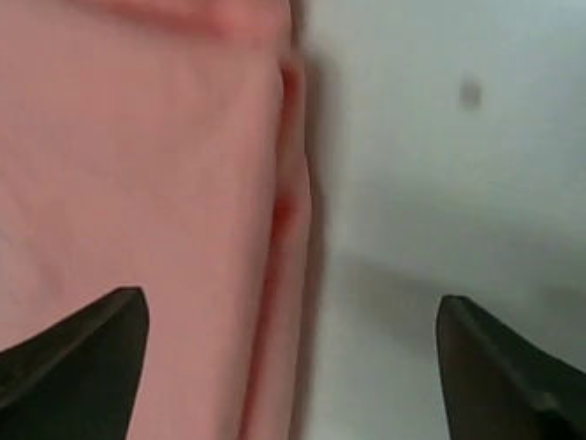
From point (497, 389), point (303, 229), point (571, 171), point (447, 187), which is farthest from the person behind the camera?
point (303, 229)

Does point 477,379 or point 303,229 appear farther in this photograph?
point 303,229

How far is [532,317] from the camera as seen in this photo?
0.579 ft

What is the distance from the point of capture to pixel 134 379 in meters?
0.144

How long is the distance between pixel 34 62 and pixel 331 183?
0.117 meters

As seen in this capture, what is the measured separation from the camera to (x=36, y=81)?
24.5 centimetres

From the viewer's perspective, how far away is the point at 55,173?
0.848ft

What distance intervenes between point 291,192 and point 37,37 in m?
0.109

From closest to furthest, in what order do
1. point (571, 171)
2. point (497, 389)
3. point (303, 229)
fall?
1. point (497, 389)
2. point (571, 171)
3. point (303, 229)

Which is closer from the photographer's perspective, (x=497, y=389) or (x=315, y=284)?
(x=497, y=389)

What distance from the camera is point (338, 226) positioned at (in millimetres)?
206

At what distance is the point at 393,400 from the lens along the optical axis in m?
0.210

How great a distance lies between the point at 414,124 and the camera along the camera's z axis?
0.183 m

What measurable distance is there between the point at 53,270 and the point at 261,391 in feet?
0.346

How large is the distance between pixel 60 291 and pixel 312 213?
4.95 inches

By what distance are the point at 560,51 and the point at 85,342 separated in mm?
119

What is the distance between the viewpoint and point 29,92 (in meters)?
0.250

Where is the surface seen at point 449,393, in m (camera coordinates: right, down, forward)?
(0.031, 0.034, 0.134)

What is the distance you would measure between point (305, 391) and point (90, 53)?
0.132m

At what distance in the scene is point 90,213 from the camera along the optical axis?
254 millimetres

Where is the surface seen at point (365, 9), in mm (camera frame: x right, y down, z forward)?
(19, -56, 183)

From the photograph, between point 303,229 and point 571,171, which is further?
point 303,229

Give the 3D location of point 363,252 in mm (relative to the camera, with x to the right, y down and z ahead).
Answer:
(21, 10, 203)
